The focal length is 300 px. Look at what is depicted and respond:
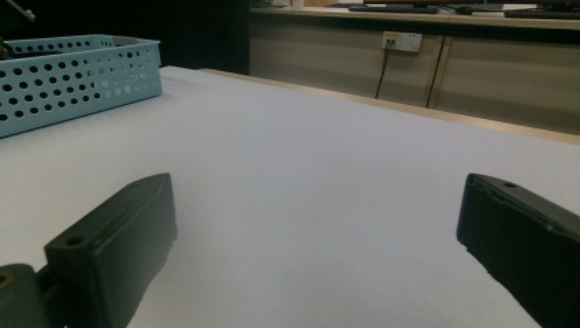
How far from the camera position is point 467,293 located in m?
0.175

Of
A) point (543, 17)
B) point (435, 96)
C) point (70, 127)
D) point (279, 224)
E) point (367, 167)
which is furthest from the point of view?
point (435, 96)

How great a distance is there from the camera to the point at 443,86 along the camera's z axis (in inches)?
53.98

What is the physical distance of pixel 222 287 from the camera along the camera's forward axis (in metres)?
0.176

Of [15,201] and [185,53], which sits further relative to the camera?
[185,53]

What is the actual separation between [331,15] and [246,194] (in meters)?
1.411

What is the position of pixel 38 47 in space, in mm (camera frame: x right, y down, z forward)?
(-422, -196, 497)

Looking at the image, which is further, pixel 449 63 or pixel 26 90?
pixel 449 63

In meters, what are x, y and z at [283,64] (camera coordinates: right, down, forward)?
(-0.033, -0.576, 1.734)

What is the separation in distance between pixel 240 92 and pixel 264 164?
253mm

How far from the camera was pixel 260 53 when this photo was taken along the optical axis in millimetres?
1777

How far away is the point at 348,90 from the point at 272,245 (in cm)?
150.4

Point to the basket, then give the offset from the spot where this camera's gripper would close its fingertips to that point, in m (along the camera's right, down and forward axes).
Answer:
(82, 75), offset (-0.280, -0.122, 0.275)

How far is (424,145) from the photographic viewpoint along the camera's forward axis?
343mm

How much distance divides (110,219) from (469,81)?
1.550 m

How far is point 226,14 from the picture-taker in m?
1.293

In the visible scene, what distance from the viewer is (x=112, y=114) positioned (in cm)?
41.5

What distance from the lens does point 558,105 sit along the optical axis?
1191 mm
